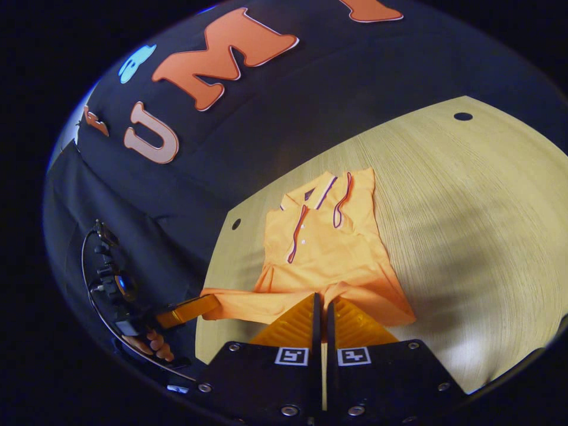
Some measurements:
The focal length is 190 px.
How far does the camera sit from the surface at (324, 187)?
The surface at (324, 187) is at a depth of 44.0 cm.
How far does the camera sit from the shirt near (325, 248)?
The shirt near (325, 248) is at a depth of 32.8 cm.
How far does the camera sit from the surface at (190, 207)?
The surface at (190, 207) is at a depth of 79.7 cm.
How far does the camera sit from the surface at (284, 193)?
The surface at (284, 193) is at a depth of 59.2 cm.
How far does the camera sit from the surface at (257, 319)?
The surface at (257, 319) is at a depth of 21.4 cm.
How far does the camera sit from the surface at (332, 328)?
The surface at (332, 328) is at a depth of 8.9 cm.
